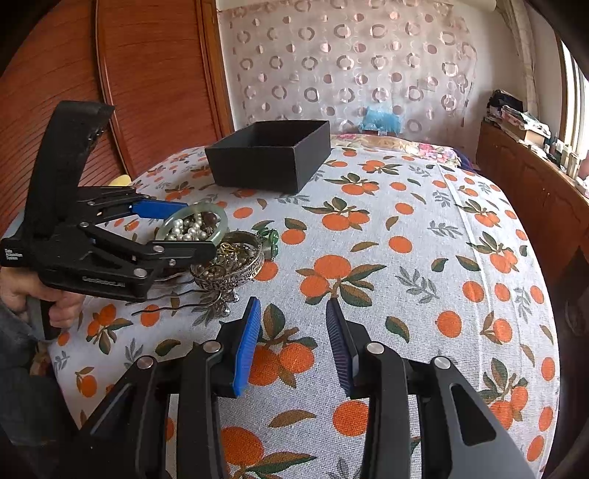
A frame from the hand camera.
Range to the orange-print cloth at [405, 258]? Not visible? Then just say N/A.

168 mm

How far off is the spot at pixel [365, 70] from whoever took this picture?

1443 mm

